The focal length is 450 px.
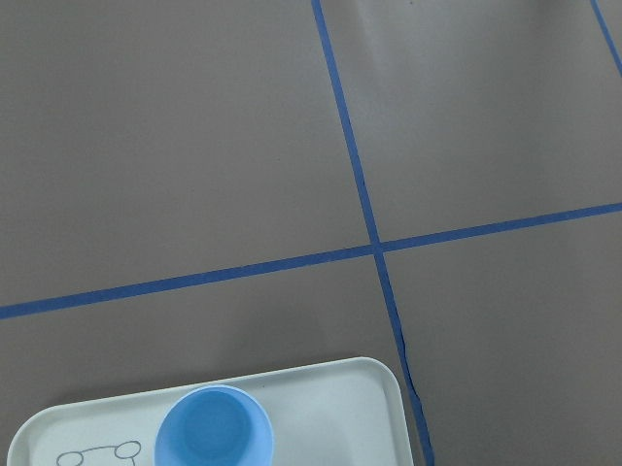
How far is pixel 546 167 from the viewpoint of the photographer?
1.687 ft

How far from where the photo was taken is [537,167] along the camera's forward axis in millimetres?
511

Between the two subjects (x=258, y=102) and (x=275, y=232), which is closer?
(x=275, y=232)

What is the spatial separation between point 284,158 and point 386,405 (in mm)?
250

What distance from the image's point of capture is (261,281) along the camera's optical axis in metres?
0.410

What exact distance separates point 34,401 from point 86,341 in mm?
56

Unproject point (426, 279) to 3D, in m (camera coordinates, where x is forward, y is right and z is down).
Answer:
(0.446, 0.113, 0.043)

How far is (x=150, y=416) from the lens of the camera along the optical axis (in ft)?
1.184

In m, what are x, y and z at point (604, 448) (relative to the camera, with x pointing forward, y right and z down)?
(0.439, 0.286, 0.208)

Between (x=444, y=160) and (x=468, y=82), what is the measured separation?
110 millimetres

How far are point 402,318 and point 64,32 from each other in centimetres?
42.4

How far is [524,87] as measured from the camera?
538mm

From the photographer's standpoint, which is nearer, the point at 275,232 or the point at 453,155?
the point at 275,232

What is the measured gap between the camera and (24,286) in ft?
1.204

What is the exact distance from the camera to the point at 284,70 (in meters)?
0.473

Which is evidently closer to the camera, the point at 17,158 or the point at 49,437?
the point at 49,437

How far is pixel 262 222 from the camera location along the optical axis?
0.425 m
